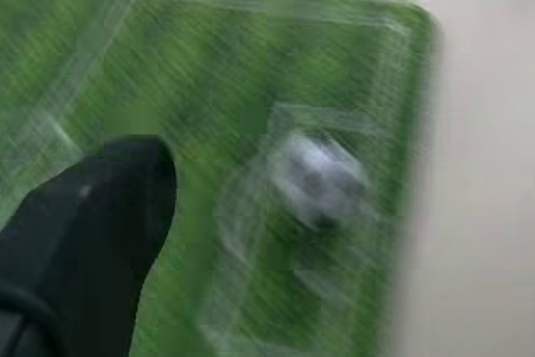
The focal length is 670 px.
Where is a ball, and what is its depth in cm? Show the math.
Pixel: (316, 179)
Edges: (287, 209), (345, 151)
Apparent size = sqrt((345 - 287)^2 + (209 - 151)^2) = 82 px
Physical size: about 2.5 cm
Distance = focal length * physical size / apparent size = 670 * 2.5 / 82 = 20.4 cm
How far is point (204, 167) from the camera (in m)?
0.204
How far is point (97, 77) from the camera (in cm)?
23.6
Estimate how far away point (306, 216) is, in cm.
19.0
